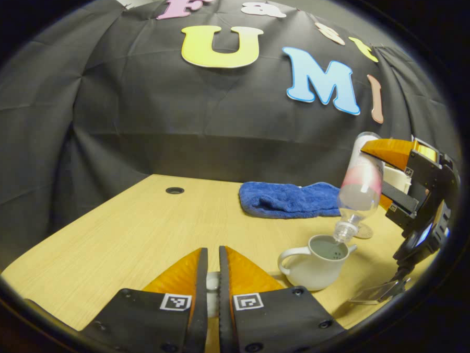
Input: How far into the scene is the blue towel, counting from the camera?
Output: Its depth is about 39.8 centimetres.
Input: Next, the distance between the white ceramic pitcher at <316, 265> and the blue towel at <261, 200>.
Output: Close to 26.5 centimetres.
